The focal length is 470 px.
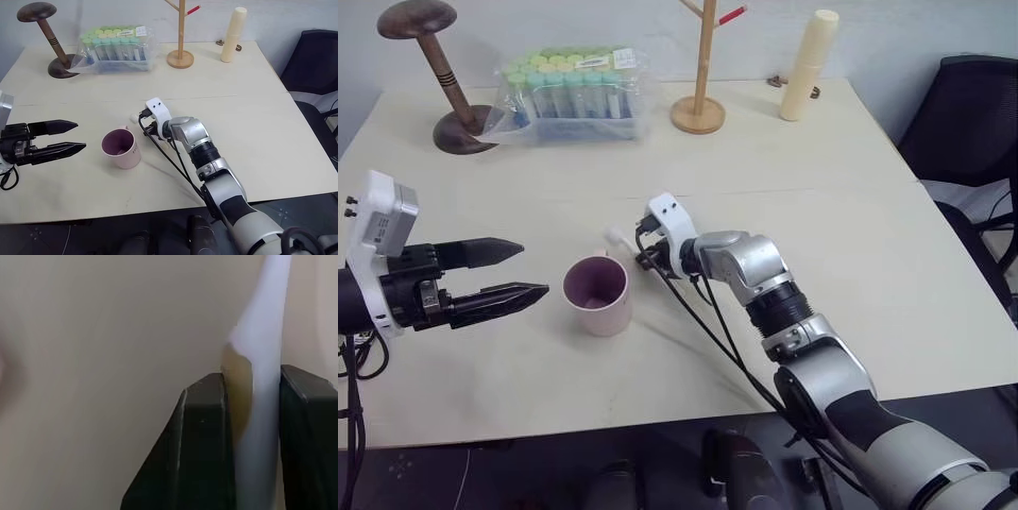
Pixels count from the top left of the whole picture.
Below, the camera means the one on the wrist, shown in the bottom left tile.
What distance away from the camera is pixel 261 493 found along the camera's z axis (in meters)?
0.082

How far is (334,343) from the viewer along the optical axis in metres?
0.105

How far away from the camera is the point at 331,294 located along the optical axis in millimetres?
108

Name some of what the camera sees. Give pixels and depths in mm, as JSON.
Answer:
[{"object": "toothbrush", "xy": [266, 296], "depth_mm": 92}]

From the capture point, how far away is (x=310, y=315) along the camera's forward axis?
109mm

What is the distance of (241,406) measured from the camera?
0.084 meters

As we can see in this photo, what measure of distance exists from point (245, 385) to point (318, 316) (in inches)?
1.40

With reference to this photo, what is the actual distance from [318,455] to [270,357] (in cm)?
2.6

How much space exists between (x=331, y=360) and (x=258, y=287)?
1.01 inches

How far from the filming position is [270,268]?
0.095m

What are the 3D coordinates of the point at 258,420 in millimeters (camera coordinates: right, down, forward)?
(16, 7, 83)

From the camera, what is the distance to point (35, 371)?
133mm

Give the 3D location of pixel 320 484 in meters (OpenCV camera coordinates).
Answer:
(0.020, 0.013, 0.062)

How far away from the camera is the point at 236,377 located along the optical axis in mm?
85
